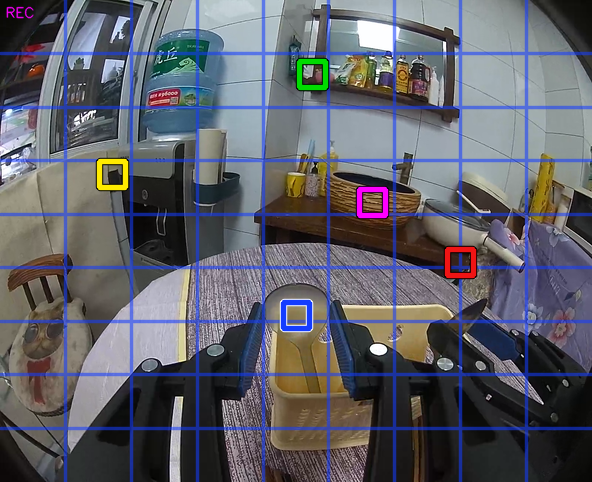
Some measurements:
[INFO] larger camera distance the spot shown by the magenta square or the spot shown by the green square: The spot shown by the green square
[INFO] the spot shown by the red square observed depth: 0.627 m
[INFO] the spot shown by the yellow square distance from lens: 0.589 m
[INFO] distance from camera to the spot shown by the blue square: 0.120 m
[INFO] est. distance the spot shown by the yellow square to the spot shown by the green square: 0.988 m
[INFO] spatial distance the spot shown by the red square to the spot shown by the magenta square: 0.378 m
